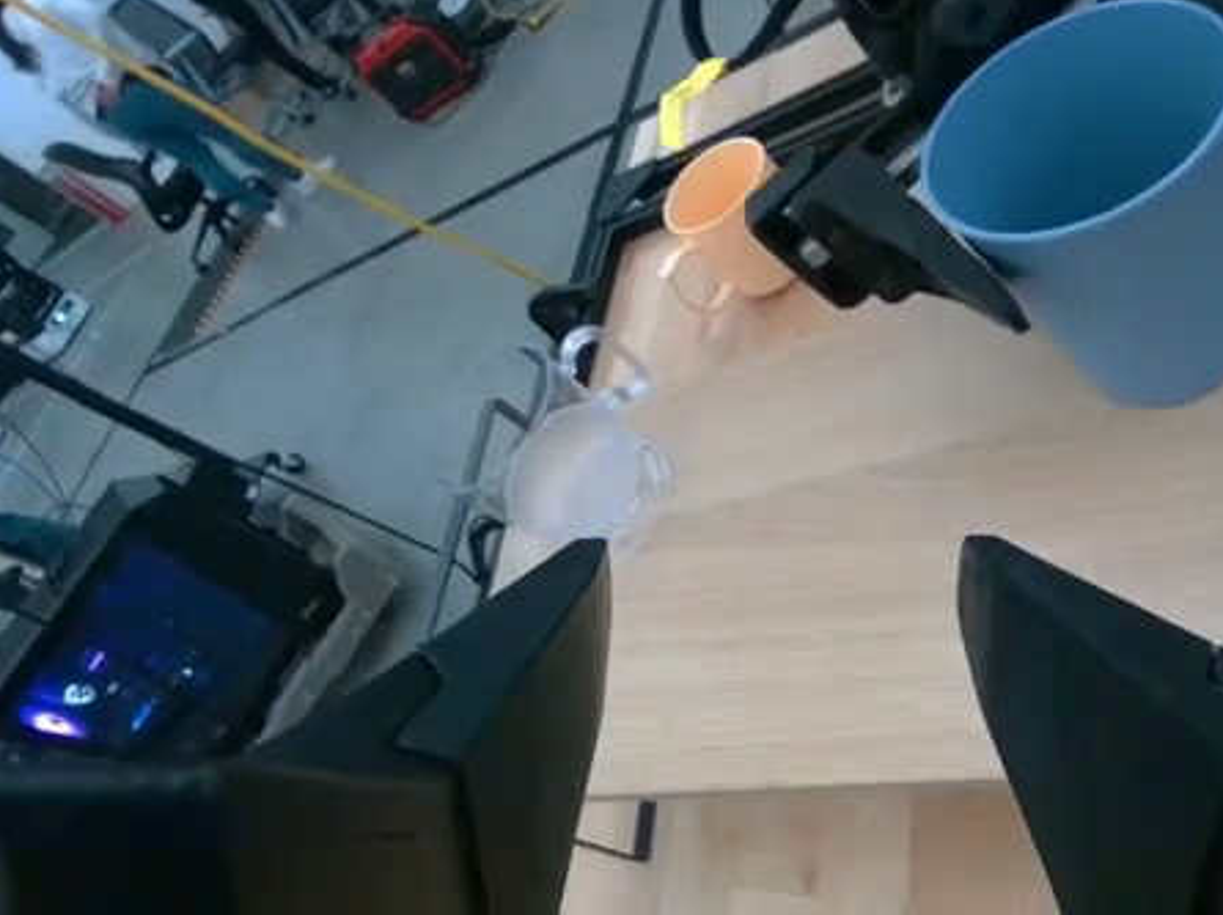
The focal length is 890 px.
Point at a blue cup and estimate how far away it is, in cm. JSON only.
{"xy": [1081, 160], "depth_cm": 26.3}
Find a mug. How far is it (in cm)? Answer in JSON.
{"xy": [715, 185], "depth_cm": 64.4}
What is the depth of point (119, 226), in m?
4.834
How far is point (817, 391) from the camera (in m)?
0.384
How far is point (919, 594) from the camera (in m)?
0.307
